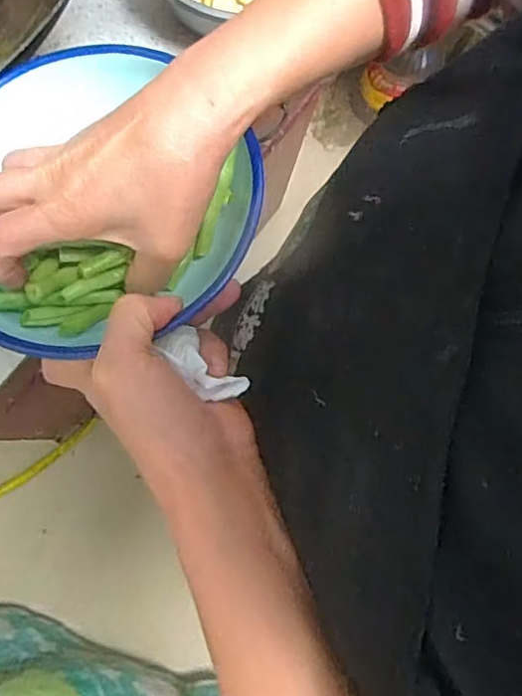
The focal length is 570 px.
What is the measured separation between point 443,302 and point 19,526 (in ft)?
3.867

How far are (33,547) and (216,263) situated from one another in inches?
41.65

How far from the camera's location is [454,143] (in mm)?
222

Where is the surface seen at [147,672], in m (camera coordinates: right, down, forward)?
(-0.196, 0.509, 1.075)

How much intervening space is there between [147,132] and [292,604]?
8.09 inches

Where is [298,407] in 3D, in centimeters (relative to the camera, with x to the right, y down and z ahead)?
(1.5, 2.0, 25.6)

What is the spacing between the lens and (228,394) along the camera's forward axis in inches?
10.93

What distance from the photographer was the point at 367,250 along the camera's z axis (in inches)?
9.54

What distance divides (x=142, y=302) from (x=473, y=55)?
0.582ft

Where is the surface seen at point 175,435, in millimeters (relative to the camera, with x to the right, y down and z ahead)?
(-36, 31, 242)

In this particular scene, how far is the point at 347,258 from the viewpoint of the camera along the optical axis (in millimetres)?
254

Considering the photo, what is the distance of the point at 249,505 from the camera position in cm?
25.9

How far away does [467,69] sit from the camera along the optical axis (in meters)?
0.224

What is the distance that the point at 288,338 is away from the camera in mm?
281

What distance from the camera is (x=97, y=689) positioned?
0.964m

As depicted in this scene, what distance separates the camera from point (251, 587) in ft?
0.820
